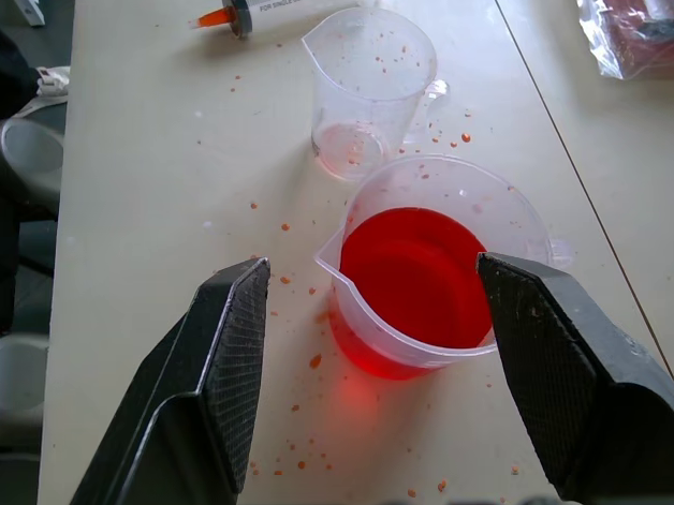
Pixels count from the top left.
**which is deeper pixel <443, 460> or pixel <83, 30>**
Pixel <83, 30>.

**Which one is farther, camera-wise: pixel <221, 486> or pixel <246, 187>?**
Pixel <246, 187>.

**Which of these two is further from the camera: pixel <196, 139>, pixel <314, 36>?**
Pixel <196, 139>.

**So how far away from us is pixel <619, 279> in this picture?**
About 299 mm.

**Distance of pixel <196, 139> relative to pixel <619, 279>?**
About 319 mm.

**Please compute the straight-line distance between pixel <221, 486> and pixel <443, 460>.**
About 209 mm.

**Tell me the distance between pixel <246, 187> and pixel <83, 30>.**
About 193 mm.

